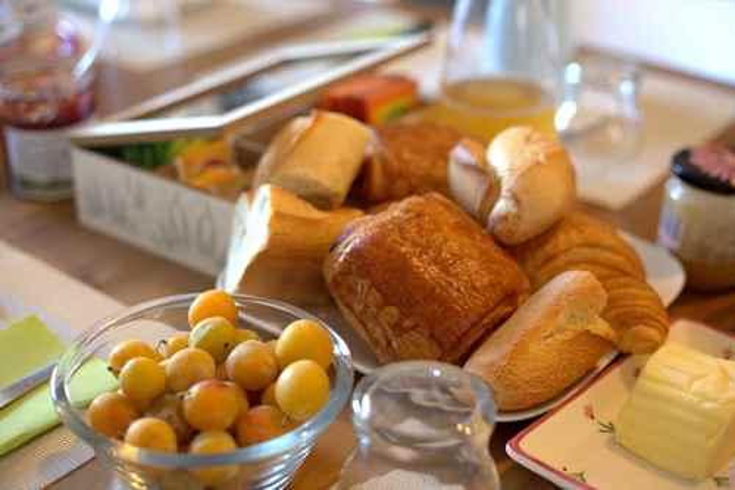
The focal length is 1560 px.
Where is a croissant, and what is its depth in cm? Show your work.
Position in the image: (607, 268)
Edge pixels: (546, 231), (666, 333)
Apparent span = √((666 − 546)² + (333 − 231)²) = 157 px
Physical span ≈ 9.0 cm
Distance from the camera = focal length × physical span / apparent span = 1560 × 9.0 / 157 = 89.4 cm
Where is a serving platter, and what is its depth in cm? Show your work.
Position in the image: (654, 271)
Edge pixels: (257, 328), (681, 289)
Apparent span = √((681 − 257)² + (328 − 289)²) = 426 px
Physical span ≈ 26.1 cm
Distance from the camera = focal length × physical span / apparent span = 1560 × 26.1 / 426 = 95.6 cm
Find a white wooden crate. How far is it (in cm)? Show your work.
Position in the image: (152, 212)
Edge pixels: (74, 174), (227, 247)
Apparent span = √((227 − 74)² + (247 − 174)²) = 170 px
Physical span ≈ 11.0 cm
Distance from the camera = focal length × physical span / apparent span = 1560 × 11.0 / 170 = 100.9 cm
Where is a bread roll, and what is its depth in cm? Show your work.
Position in the image: (422, 280)
Edge pixels: (325, 265), (524, 296)
Apparent span = √((524 − 325)² + (296 − 265)²) = 201 px
Physical span ≈ 11.0 cm
Distance from the camera = focal length × physical span / apparent span = 1560 × 11.0 / 201 = 85.4 cm
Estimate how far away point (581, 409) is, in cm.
84.1
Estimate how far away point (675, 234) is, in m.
0.981
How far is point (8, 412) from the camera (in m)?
0.832
